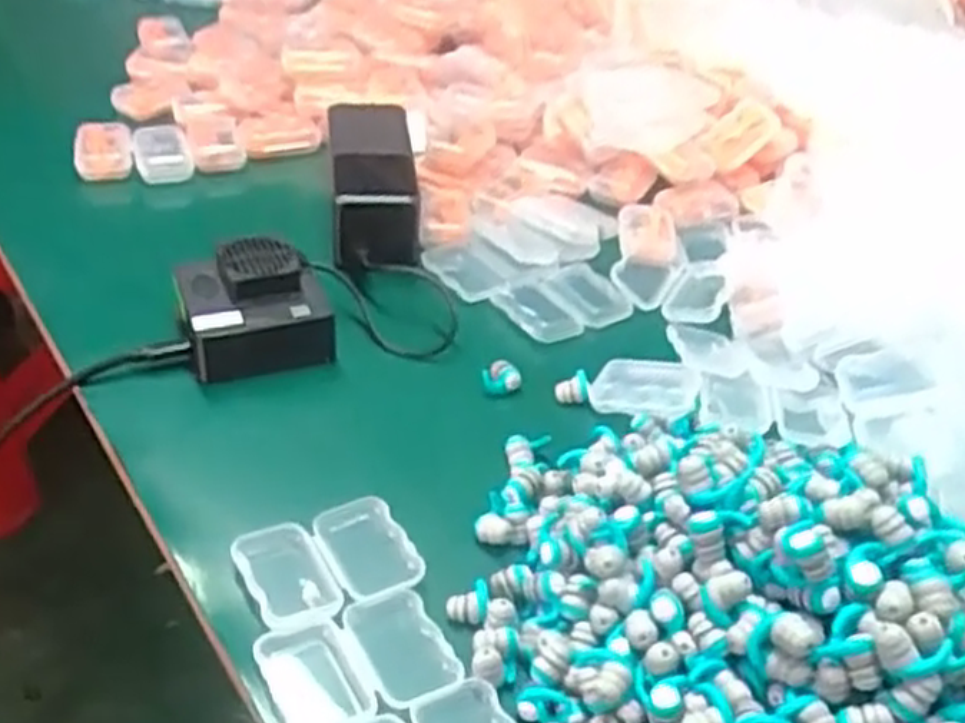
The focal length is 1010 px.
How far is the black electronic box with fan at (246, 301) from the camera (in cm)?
56.6
